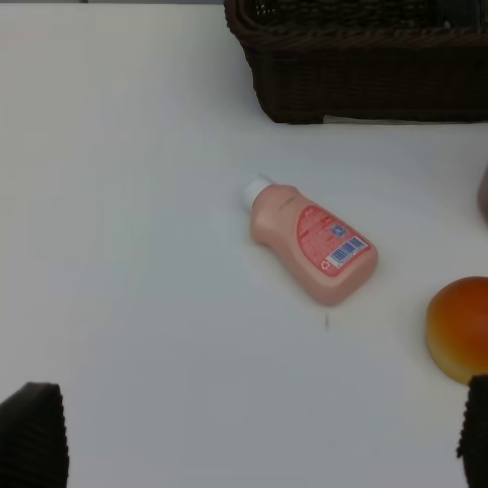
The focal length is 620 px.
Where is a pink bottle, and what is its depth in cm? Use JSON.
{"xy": [328, 256], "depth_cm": 40.8}
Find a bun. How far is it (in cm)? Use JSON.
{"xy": [482, 322], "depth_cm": 36.5}
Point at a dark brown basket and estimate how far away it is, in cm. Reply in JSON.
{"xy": [340, 58], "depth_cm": 46.5}
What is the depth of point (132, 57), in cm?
58.6
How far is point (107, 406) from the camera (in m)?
0.38
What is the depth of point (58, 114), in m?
0.54
